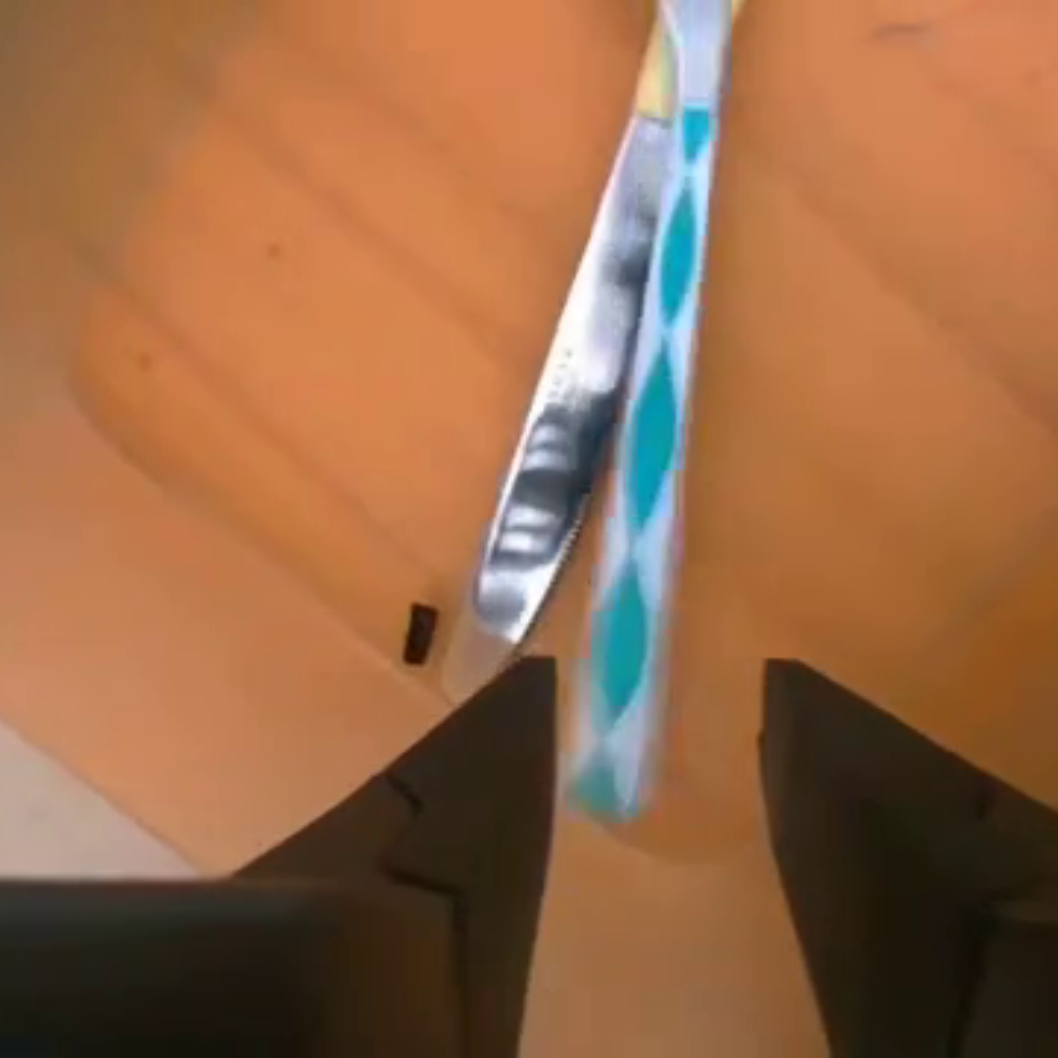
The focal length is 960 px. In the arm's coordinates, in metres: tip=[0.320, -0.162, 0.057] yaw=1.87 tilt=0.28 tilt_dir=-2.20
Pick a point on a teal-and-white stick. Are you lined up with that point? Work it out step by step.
Teal-and-white stick: at (648, 486)
Where the gripper would land: (704, 590)
Error right in the image ≈ -0.010 m
Error up in the image ≈ 0.019 m
Image right, in the arm's axes = (cos(yaw), sin(yaw)) = (cos(1.87), sin(1.87)) = (-0.295, 0.956)
Image up, in the arm's axes = (-sin(yaw), cos(yaw)) = (-0.956, -0.295)
Move = error right × image right + error up × image up = -0.010 × (-0.295, 0.956) + 0.019 × (-0.956, -0.295) = (-0.015, -0.015) m
New position = tip + move = (0.320, -0.162) + (-0.015, -0.015) = (0.305, -0.177) m
Distance to move = √((-0.015)² + (-0.015)²) = 0.021 m
Lined up (within 0.02 m)? 0.021 ≥ 0.02, so no
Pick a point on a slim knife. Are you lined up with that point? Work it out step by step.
Slim knife: at (568, 442)
Where the gripper would land: (704, 590)
Error right in the image ≈ -0.024 m
Error up in the image ≈ 0.026 m
Image right, in the arm's axes = (cos(yaw), sin(yaw)) = (cos(1.87), sin(1.87)) = (-0.295, 0.956)
Image up, in the arm's axes = (-sin(yaw), cos(yaw)) = (-0.956, -0.295)
Move = error right × image right + error up × image up = -0.024 × (-0.295, 0.956) + 0.026 × (-0.956, -0.295) = (-0.018, -0.031) m
New position = tip + move = (0.320, -0.162) + (-0.018, -0.031) = (0.302, -0.193) m
Distance to move = √((-0.018)² + (-0.031)²) = 0.036 m
Lined up (within 0.02 m)? 0.036 ≥ 0.02, so no
